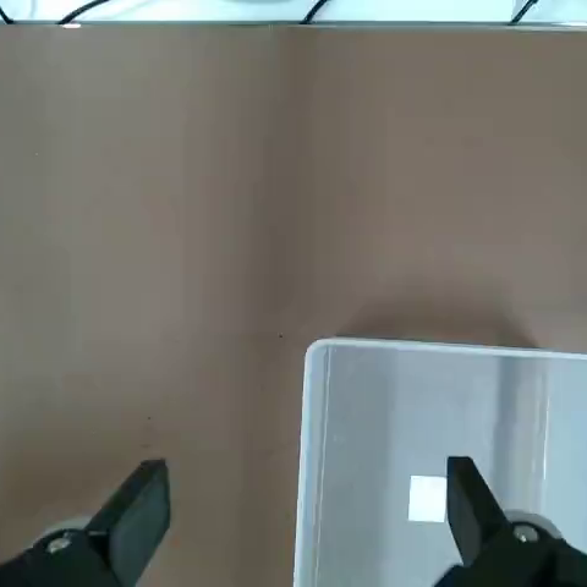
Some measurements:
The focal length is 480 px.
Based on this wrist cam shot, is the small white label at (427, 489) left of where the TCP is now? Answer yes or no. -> No.
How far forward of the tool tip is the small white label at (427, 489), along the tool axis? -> Approx. 28.8 centimetres.
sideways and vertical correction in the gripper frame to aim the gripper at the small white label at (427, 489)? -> 9.5 centimetres right; 17.0 centimetres down.
